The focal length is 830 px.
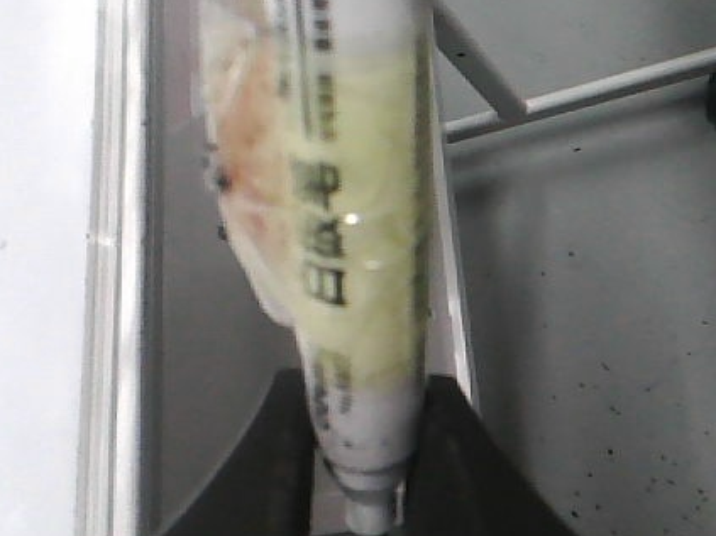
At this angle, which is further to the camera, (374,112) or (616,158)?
(616,158)

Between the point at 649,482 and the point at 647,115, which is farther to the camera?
the point at 647,115

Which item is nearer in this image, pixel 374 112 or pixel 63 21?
pixel 374 112

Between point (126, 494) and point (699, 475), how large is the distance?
86.4 centimetres

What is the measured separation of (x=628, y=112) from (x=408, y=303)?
1.081m

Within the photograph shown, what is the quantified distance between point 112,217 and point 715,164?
917 mm

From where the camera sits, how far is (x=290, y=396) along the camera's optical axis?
104mm

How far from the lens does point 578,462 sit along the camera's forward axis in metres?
1.047

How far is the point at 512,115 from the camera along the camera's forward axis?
106.9 centimetres

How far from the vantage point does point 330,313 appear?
9.6 centimetres

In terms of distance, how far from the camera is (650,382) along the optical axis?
1023 mm

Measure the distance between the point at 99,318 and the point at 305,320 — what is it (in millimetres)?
204

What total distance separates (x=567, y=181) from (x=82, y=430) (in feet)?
3.059

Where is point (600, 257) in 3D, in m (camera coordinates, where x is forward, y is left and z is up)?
(1.079, -0.312, 0.013)

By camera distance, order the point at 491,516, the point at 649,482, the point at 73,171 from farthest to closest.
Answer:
the point at 649,482, the point at 73,171, the point at 491,516

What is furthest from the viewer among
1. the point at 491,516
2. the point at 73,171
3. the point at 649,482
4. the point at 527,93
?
the point at 527,93

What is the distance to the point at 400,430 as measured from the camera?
0.107 meters

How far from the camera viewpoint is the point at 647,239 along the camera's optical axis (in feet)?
3.468

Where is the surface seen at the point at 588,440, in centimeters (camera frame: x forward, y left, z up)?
(104.7, -28.2, -21.0)

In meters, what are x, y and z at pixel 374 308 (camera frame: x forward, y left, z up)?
(0.096, -0.002, -0.005)

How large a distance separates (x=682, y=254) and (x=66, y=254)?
0.895m

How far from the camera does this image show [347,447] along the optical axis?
0.350 feet

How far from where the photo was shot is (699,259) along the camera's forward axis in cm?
102.4
